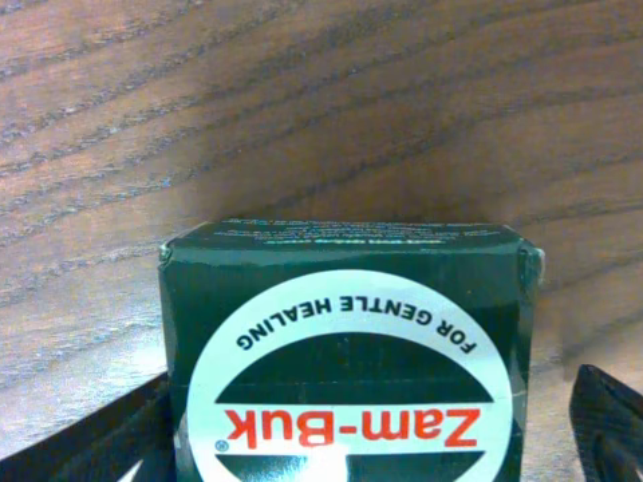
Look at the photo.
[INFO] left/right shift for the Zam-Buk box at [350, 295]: 0.5 centimetres to the left.
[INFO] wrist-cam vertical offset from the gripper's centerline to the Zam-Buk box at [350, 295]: 3.5 centimetres up.
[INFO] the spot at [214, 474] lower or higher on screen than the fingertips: Lower.
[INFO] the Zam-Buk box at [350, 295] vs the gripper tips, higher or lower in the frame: Higher.
